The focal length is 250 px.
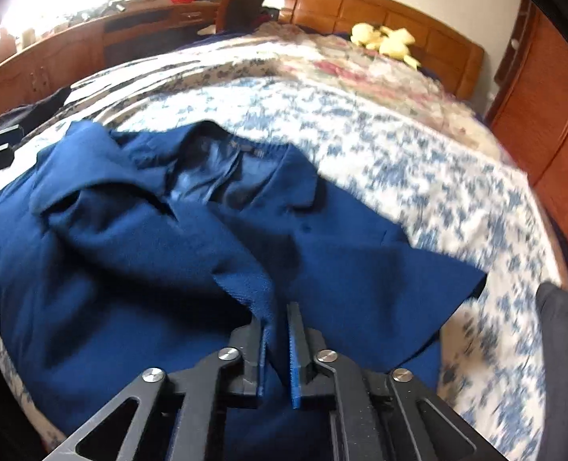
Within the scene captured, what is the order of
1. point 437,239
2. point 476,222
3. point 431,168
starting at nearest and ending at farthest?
point 437,239
point 476,222
point 431,168

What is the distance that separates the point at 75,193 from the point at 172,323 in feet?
0.36

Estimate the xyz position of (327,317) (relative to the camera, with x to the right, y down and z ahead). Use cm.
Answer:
(2.6, 5.2, 13.8)

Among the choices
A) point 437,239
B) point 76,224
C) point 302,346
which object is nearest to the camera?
point 302,346

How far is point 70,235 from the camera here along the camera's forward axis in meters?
0.11

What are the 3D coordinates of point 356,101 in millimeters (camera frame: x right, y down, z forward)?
(180, -321, 528)

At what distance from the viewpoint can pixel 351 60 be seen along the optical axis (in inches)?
40.49

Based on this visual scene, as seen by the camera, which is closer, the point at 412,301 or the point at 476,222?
the point at 412,301

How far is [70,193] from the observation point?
117mm

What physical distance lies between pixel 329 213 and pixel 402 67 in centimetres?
139.5

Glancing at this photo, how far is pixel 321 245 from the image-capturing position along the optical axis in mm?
168

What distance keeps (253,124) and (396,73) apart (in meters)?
1.15

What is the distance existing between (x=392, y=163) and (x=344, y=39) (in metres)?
1.34

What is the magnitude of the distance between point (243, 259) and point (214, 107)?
0.37 m

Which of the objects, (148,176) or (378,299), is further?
(148,176)

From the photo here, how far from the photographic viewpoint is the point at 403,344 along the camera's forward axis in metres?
0.14

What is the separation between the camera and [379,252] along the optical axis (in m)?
0.17

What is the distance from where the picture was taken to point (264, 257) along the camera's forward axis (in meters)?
0.15

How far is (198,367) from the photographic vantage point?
64 millimetres

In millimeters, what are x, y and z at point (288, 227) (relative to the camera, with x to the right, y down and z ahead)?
(4, -3, 216)

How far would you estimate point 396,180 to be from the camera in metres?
0.33

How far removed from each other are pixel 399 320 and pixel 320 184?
0.16 m

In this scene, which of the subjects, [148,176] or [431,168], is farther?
[431,168]
